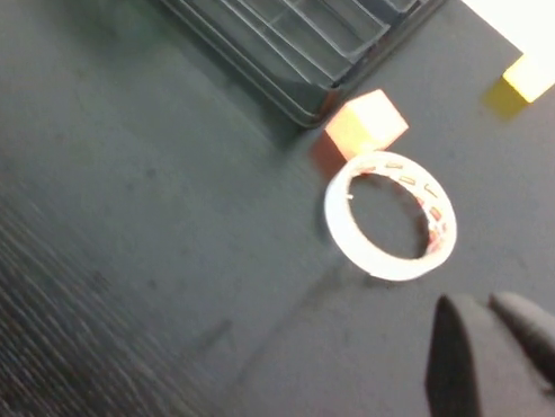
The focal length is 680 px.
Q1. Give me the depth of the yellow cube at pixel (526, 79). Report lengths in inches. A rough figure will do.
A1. Close to 25 in.

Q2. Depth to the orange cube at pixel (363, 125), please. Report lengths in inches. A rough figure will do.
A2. The camera is 20 in from the orange cube at pixel (363, 125).

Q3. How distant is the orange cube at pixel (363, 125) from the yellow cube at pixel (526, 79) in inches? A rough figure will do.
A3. Close to 9 in.

